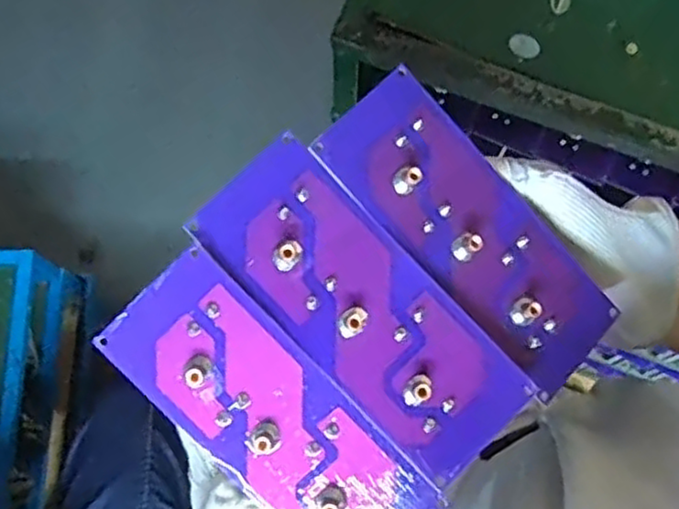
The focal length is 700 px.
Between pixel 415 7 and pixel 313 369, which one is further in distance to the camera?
pixel 415 7

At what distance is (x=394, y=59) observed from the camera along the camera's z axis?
0.48 meters

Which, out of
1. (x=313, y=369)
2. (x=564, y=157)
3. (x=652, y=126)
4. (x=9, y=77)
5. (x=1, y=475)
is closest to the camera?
(x=313, y=369)

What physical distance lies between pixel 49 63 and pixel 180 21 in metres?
0.34

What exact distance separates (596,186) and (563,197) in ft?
0.81

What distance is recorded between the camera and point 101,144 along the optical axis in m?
1.68

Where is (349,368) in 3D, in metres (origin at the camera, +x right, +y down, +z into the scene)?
(0.004, 0.043, 0.263)

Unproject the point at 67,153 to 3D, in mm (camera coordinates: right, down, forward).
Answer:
(-644, -239, 1668)

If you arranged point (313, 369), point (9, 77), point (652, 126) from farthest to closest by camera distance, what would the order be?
point (9, 77) → point (652, 126) → point (313, 369)

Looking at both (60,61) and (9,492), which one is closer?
(9,492)

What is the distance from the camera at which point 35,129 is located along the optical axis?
66.40 inches

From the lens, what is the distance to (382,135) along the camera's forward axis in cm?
27.7

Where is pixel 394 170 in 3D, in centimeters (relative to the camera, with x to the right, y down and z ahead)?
(2.1, -3.3, 27.4)

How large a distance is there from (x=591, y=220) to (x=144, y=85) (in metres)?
1.57

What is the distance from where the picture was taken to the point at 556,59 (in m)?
0.48

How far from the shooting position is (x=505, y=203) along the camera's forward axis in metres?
0.29

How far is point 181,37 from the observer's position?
1.71 meters

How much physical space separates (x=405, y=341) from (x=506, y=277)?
51 mm

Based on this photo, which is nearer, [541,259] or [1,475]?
[541,259]

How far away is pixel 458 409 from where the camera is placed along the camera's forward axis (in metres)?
0.26

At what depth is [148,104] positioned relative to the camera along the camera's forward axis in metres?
1.70

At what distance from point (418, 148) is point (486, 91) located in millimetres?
219

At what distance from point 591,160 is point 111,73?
1.46 m
